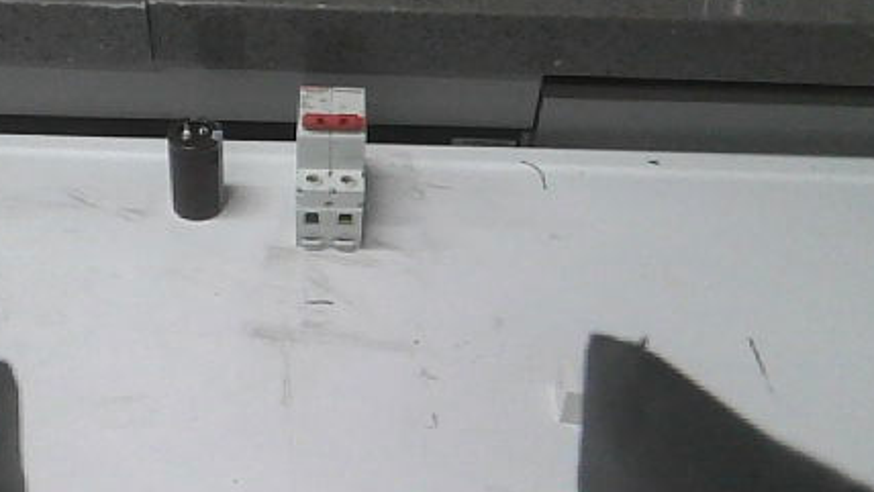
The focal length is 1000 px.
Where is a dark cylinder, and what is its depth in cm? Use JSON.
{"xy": [195, 137], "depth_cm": 53.3}
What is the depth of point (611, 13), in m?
0.547
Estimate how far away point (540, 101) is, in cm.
60.1
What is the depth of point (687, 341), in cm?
49.0
